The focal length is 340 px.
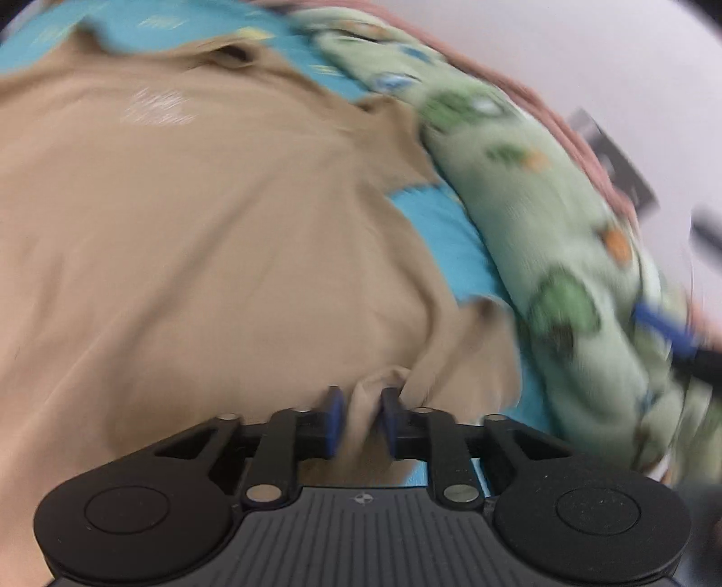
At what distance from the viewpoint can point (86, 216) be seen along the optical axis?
140 mm

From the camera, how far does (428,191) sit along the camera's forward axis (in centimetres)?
41.0

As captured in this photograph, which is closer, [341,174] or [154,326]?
[154,326]

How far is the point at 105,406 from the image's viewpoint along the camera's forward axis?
10.3cm

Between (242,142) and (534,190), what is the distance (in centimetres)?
30.2

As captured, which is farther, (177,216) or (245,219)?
(245,219)

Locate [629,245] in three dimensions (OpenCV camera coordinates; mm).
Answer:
(306, -81, 293)

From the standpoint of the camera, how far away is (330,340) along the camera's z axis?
191 millimetres

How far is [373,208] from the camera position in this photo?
11.18 inches

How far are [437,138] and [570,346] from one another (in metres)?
0.338

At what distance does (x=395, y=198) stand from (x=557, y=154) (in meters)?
0.227

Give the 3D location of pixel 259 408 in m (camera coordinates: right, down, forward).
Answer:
(-0.050, 0.044, 0.151)

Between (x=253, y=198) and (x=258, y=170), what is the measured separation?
3.7cm

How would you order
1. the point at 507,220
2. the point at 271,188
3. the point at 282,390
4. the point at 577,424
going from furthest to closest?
the point at 507,220 > the point at 577,424 > the point at 271,188 > the point at 282,390

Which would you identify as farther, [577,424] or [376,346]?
[577,424]

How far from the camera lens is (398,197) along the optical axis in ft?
1.218

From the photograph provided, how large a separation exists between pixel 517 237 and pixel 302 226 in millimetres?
227

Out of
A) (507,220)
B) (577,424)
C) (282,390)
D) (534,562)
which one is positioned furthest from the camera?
(507,220)

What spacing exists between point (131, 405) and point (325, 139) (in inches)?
12.29

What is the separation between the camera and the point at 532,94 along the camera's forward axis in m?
0.475

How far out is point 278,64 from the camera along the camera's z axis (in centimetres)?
33.4

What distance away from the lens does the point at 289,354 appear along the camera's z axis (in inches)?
6.84

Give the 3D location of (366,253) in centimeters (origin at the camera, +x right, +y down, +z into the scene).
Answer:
(0.1, -4.6, 24.7)
